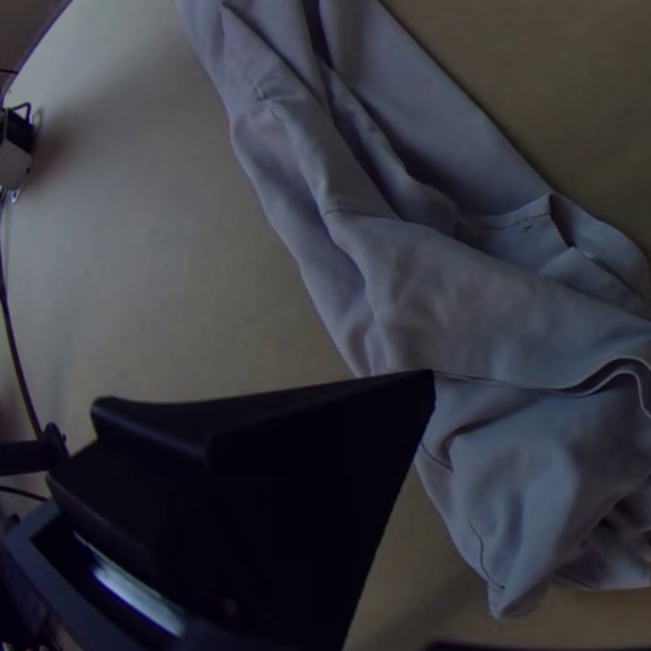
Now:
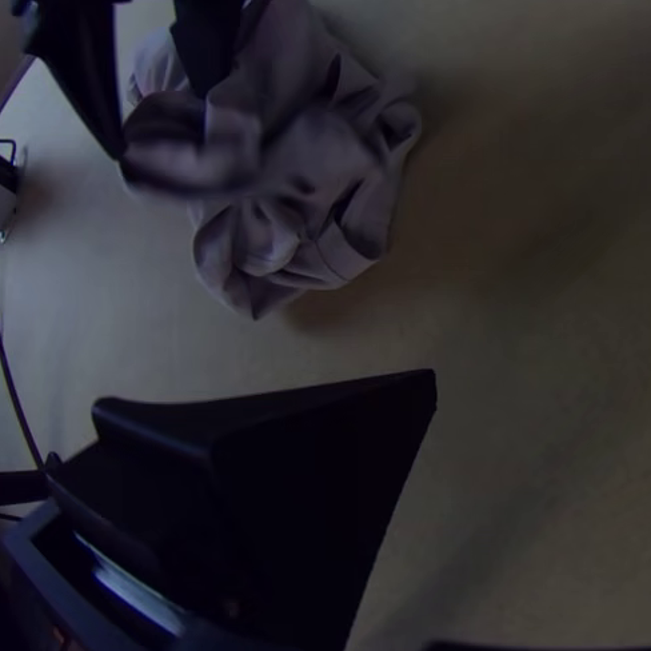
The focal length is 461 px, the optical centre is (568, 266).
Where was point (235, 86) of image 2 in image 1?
moved
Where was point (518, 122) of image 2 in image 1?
[567, 117]
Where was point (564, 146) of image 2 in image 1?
[615, 149]
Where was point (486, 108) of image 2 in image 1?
[533, 99]
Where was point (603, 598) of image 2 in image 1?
[604, 622]
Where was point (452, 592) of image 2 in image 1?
[452, 604]
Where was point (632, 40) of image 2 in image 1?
out of view
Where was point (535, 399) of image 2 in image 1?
hidden
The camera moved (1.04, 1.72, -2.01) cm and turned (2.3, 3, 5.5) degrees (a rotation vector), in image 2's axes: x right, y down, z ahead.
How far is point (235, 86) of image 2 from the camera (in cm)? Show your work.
Same point in image 1: it moved, so can't triangulate
Estimated depth ~ 17.1 cm
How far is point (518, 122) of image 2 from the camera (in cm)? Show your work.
Same point in image 1: (567, 117)
Lens distortion: too large to triangulate
Estimated depth ~ 29.6 cm
